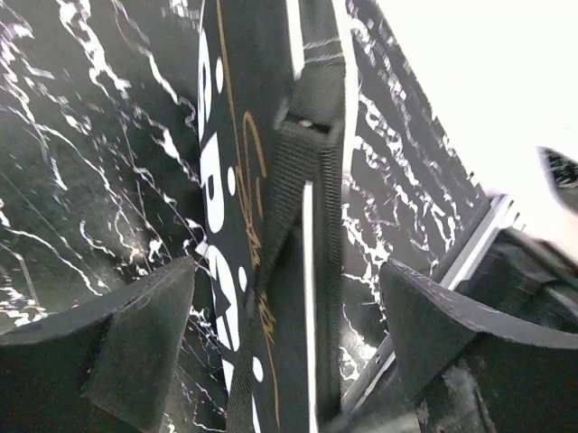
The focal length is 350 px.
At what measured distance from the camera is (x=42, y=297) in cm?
28.8

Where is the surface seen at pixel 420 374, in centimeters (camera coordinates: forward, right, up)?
(10.5, 3.9, -4.6)

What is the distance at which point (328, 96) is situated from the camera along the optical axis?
0.440 feet

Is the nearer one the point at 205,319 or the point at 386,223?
the point at 205,319

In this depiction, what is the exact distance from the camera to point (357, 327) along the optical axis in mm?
451

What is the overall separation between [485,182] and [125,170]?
0.591 metres

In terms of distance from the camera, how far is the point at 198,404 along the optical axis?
34.5cm

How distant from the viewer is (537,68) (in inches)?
19.54

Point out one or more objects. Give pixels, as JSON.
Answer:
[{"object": "bag", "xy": [244, 181]}]

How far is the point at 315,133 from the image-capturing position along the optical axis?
0.444 ft

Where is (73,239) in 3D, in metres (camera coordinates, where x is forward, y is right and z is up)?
(0.302, -0.187, -0.017)

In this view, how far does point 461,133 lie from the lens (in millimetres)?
591

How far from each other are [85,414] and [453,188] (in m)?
0.595

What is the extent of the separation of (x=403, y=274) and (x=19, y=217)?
0.307 metres

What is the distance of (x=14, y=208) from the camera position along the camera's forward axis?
282 mm

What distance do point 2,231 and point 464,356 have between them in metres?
0.335

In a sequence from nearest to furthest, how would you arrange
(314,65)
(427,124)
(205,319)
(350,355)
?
(314,65) < (205,319) < (350,355) < (427,124)

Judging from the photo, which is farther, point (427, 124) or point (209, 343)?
point (427, 124)
